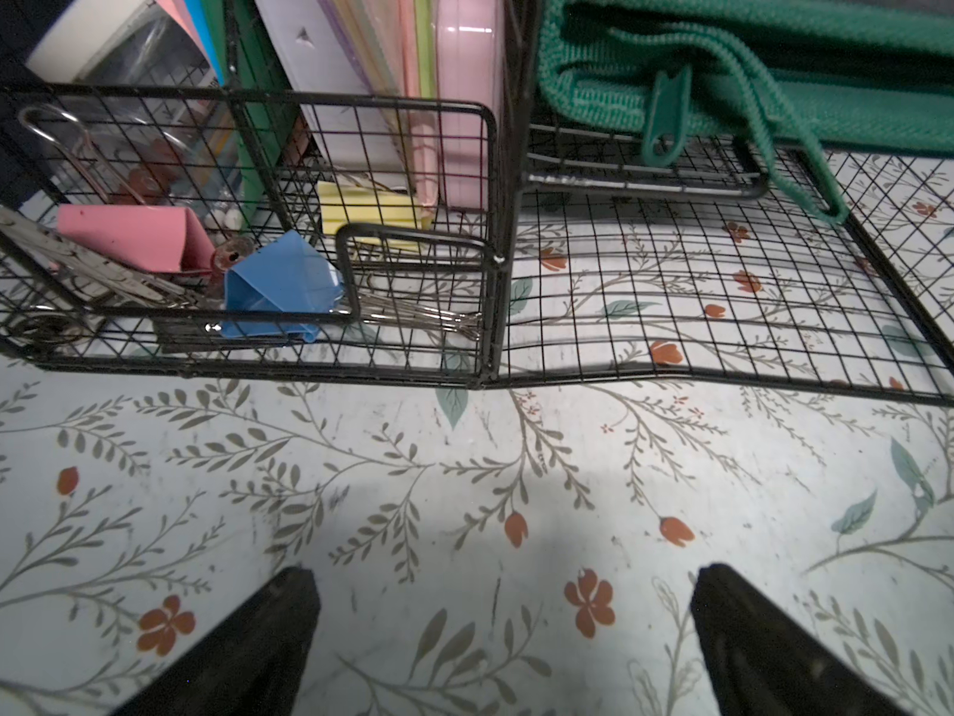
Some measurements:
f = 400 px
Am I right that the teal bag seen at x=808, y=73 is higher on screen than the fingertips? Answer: Yes.
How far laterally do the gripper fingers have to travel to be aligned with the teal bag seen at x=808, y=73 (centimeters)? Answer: 7.8 cm right.
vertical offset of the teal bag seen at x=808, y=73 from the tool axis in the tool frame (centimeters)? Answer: 10.2 cm up.
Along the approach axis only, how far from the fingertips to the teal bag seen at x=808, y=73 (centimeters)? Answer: 5.8 cm.
